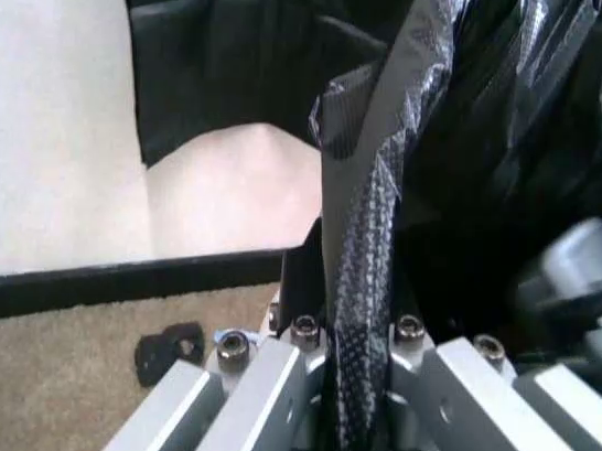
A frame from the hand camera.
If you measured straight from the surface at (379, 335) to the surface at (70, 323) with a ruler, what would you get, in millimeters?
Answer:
508 millimeters.
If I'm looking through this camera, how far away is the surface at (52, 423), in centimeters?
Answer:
39.6 centimeters.
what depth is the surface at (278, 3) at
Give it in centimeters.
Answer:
37.9 centimeters.
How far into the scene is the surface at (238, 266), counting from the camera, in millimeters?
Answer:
554 millimeters.
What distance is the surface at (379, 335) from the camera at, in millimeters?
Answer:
91 millimeters.
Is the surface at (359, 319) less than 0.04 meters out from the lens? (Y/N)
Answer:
N.
